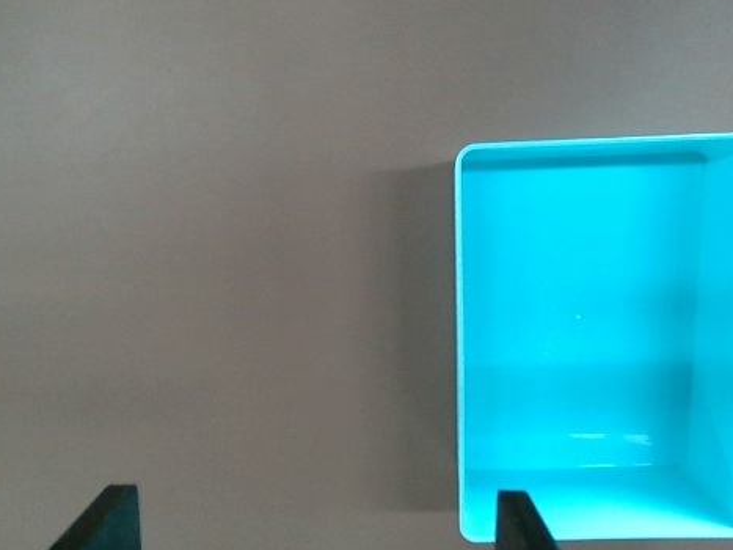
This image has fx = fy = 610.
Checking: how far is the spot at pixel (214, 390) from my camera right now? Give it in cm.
Estimated at 58.2 centimetres.

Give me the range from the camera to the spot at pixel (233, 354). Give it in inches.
About 22.6 inches.

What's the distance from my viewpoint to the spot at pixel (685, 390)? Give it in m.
It's about 0.571 metres away.

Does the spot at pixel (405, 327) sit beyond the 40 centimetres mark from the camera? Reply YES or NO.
YES

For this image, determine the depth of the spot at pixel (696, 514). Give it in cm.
51.1 centimetres, roughly.

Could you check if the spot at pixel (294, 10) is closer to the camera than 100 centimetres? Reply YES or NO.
YES

